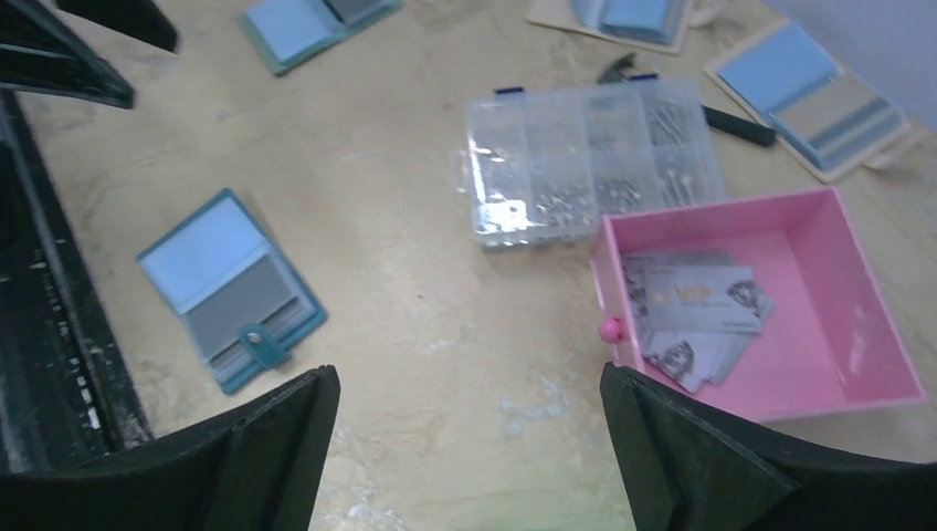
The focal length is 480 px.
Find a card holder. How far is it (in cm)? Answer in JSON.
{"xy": [242, 301], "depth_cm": 40.4}
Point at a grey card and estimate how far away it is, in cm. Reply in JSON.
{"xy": [701, 295], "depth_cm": 38.2}
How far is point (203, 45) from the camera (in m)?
0.532
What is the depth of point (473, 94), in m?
0.479
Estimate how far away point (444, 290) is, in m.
0.411
